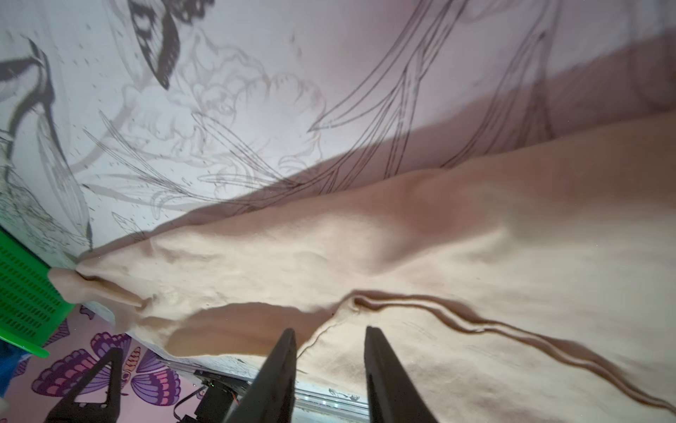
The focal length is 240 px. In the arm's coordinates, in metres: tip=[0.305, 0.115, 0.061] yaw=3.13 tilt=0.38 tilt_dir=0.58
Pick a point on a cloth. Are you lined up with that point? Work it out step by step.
Cloth: pixel (498, 320)
Spot straight below the gripper: (355, 272)
Offset right in the picture ~ 0.076 m
Offset up in the picture ~ -0.022 m
Picture right, in the arm's axes = (cos(yaw), sin(yaw)) = (cos(3.13), sin(3.13)) = (-1.000, 0.012)
Picture up, in the arm's axes = (-sin(yaw), cos(yaw)) = (-0.012, -1.000)
Move = offset right * picture right + offset up * picture up = 0.076 * (-1.000, 0.012) + (-0.022) * (-0.012, -1.000) = (-0.076, 0.023) m
Target = tip + move = (0.305, 0.115) + (-0.076, 0.023) = (0.229, 0.138) m
Length of the move = sqrt((-0.076)**2 + 0.023**2) = 0.079 m
Lined up (within 0.02 m)? 0.079 >= 0.02, so no
